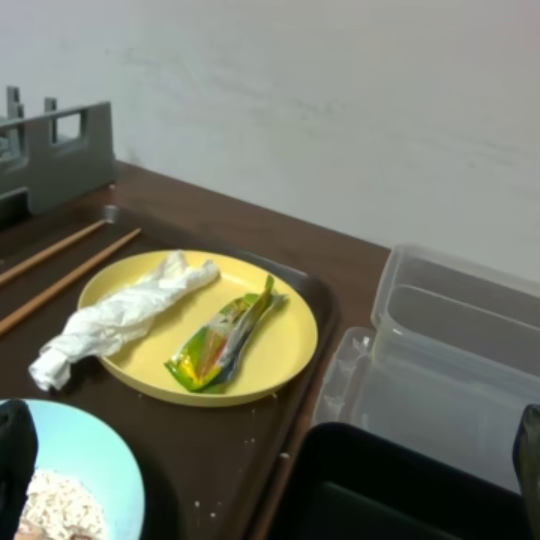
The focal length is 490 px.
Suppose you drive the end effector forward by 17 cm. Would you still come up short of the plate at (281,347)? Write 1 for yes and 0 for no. 1
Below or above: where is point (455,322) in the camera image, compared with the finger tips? above
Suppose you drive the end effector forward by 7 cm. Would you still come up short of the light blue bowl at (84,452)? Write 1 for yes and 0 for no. 1
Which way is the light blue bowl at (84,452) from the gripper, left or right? left
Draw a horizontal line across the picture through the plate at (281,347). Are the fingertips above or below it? below
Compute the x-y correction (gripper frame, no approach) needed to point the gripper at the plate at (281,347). right: 0.8 cm, down: 14.4 cm
